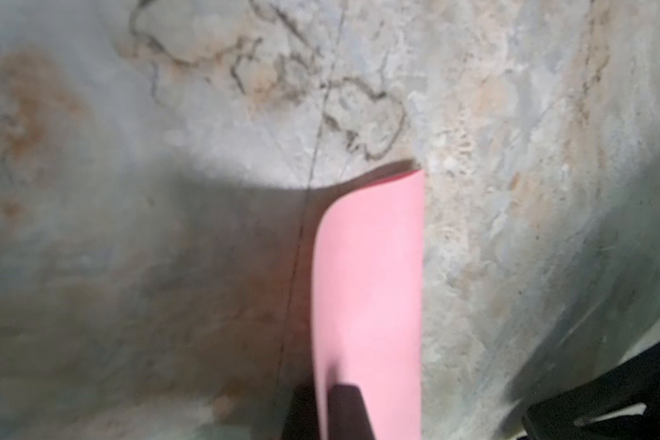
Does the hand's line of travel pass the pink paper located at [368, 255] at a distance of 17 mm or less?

No.

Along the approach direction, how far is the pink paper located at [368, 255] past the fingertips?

0.014 m.

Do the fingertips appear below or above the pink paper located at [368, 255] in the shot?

Below.

